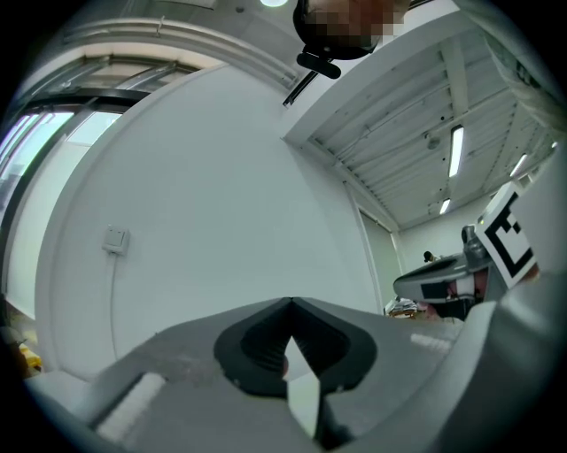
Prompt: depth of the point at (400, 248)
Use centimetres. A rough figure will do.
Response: ~351cm.

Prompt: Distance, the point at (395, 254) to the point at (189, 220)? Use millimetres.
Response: ~4615mm.

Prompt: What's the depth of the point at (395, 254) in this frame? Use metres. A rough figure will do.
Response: ~3.27m.

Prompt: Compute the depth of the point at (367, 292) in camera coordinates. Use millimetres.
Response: ~1130mm.

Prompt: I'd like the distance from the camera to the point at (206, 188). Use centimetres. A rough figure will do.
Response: ~55cm.

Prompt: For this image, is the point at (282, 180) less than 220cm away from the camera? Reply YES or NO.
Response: YES.

